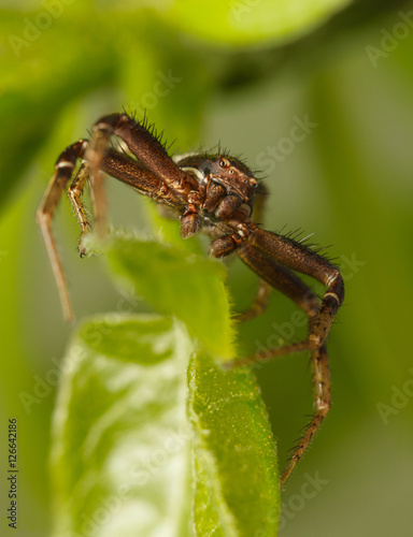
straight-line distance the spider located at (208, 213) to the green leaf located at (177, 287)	1.5cm.
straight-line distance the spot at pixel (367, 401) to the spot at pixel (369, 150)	1.1cm.
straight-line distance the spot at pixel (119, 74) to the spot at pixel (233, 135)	1.8cm.
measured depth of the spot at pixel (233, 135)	6.2cm.
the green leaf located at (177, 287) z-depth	3.2cm.
